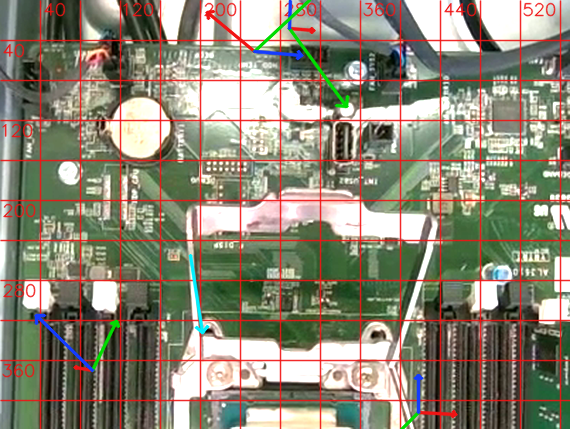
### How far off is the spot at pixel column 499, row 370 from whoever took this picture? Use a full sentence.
The spot at pixel column 499, row 370 lies at roughly 18.1 cm from the camera.

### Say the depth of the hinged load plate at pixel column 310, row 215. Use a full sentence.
The hinged load plate at pixel column 310, row 215 appears at a camera distance of 13.3 cm.

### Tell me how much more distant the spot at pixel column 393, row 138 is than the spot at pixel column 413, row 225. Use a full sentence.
Depth-wise, the spot at pixel column 393, row 138 exceeds the spot at pixel column 413, row 225 by 5.1 cm.

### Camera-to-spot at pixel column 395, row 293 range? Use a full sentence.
From the lens, the spot at pixel column 395, row 293 is about 18.6 cm away.

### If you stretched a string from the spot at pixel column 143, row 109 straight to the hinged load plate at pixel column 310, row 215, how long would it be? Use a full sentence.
As the crow flies, the spot at pixel column 143, row 109 to the hinged load plate at pixel column 310, row 215 is 8.0 cm.

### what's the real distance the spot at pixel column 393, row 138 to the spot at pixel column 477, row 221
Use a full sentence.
The distance from the spot at pixel column 393, row 138 to the spot at pixel column 477, row 221 is 4.0 cm.

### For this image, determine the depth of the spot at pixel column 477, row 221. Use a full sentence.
From the lens, the spot at pixel column 477, row 221 is about 19.1 cm away.

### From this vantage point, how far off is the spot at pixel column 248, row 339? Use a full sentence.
The distance from the camera to the spot at pixel column 248, row 339 is 18.0 cm.

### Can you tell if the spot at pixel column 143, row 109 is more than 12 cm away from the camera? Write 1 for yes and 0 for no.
1

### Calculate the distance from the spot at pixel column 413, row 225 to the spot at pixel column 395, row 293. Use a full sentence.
The spot at pixel column 413, row 225 and the spot at pixel column 395, row 293 are 5.2 cm apart.

